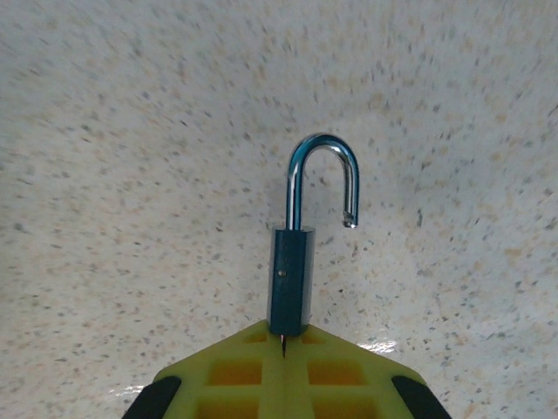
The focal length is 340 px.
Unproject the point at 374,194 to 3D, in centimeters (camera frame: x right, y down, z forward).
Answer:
(4.3, -0.9, 15.6)

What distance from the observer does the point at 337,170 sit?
0.157m

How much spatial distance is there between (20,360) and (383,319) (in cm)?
17.8

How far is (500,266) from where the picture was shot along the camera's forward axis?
0.154m

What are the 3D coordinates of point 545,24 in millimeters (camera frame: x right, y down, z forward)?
(117, -83, 150)

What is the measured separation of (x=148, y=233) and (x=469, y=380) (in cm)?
16.5

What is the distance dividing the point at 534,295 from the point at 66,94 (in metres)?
0.238

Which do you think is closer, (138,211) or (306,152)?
(306,152)

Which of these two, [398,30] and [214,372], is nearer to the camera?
[214,372]

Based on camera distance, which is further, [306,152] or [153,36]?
[153,36]

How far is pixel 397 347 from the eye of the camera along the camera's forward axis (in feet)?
0.519

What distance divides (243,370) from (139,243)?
109mm

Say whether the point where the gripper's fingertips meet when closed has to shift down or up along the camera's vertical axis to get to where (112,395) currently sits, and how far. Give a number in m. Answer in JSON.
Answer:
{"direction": "down", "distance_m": 0.055}

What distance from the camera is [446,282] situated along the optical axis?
0.156 m

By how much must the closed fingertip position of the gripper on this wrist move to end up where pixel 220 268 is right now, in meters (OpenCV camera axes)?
(-0.030, -0.009, 0.068)

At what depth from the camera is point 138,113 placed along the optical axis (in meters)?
0.160

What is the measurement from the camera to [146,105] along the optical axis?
0.525 feet

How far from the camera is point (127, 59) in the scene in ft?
0.524

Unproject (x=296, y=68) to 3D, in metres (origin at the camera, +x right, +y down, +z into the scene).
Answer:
(0.007, -0.066, 0.156)

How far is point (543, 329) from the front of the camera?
0.154 metres

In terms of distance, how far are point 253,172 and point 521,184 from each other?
12.2cm

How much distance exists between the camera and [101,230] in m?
0.163

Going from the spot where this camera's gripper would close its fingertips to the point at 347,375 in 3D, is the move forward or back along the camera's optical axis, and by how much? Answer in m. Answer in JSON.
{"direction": "back", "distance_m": 0.020}

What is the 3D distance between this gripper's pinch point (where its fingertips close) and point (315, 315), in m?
0.069

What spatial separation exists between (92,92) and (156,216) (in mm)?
67
